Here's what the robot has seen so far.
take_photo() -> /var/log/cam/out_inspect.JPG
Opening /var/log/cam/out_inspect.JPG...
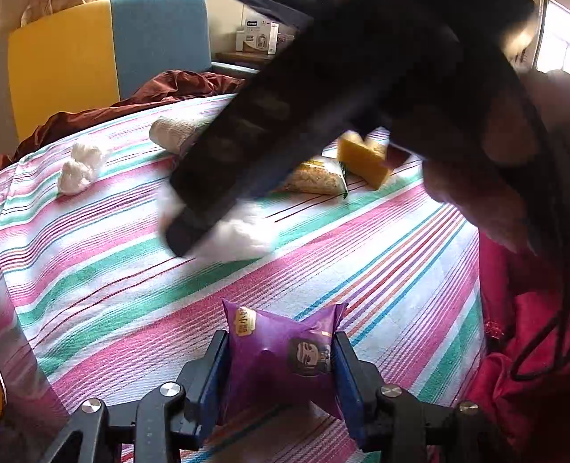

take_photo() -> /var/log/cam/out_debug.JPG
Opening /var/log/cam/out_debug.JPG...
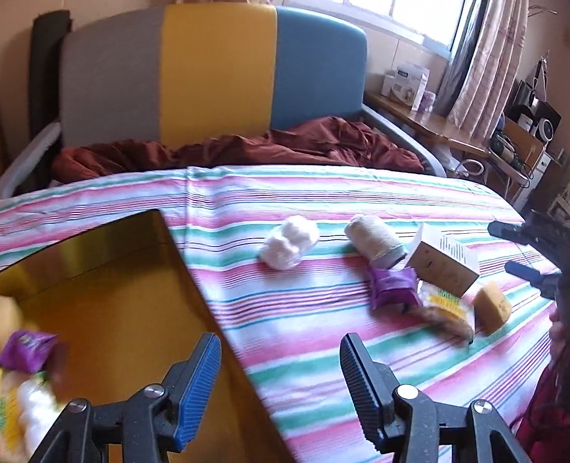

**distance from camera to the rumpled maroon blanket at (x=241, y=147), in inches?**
Approximately 17.8 inches

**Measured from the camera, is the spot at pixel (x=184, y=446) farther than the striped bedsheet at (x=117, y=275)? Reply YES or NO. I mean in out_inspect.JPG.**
NO

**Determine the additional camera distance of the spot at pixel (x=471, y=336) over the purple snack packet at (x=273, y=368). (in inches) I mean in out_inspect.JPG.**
Approximately 2.2 inches

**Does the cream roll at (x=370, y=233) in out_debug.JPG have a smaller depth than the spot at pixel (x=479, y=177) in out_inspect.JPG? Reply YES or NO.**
NO

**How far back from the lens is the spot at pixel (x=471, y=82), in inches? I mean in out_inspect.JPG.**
Approximately 1.8 inches

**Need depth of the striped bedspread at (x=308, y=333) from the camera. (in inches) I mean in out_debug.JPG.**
Approximately 9.4 inches

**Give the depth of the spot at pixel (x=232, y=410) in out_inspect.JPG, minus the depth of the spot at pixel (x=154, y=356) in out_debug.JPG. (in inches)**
-4.2 inches

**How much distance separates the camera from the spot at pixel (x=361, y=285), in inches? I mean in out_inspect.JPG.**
Approximately 6.5 inches

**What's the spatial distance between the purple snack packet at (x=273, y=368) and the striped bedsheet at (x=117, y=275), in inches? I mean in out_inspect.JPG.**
Approximately 4.5 inches

